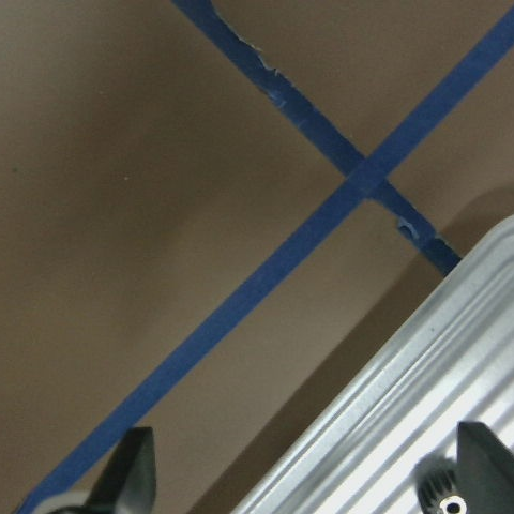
Q: in the gripper frame, how should the end effector translate to align with the gear at [443, 490] (millimetres)? No need to be exact. Leave out the unit. Use signs: + is right and up. [52, -27]
